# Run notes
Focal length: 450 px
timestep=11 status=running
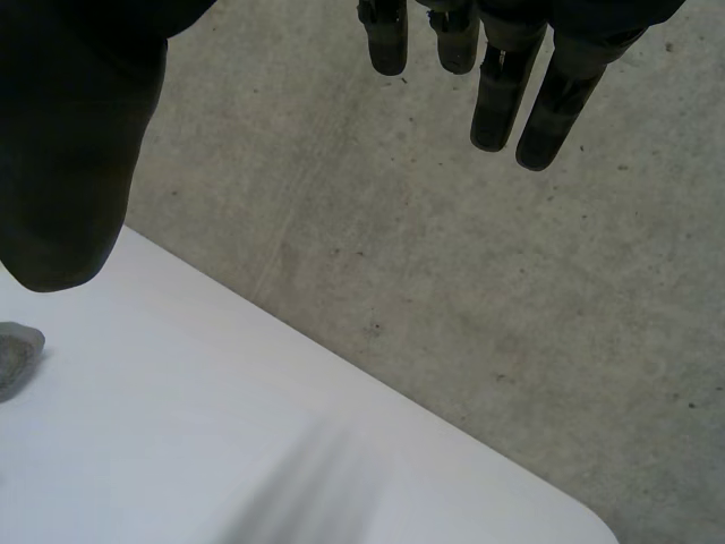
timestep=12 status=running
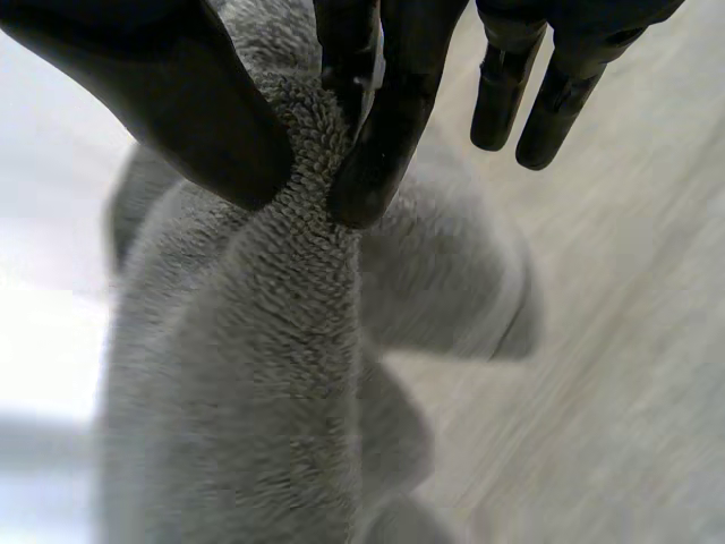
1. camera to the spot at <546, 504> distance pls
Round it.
55 centimetres
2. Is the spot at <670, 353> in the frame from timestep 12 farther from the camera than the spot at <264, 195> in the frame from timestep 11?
No
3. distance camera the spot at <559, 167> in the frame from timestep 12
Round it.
69 centimetres
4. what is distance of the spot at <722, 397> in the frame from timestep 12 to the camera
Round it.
49 centimetres
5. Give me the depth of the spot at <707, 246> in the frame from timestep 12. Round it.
54 centimetres
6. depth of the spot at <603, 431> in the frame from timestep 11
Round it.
64 centimetres
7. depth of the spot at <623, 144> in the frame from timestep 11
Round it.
58 centimetres
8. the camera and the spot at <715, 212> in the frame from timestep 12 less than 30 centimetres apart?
No
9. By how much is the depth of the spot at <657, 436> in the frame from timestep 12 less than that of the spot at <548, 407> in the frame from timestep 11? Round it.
15 centimetres
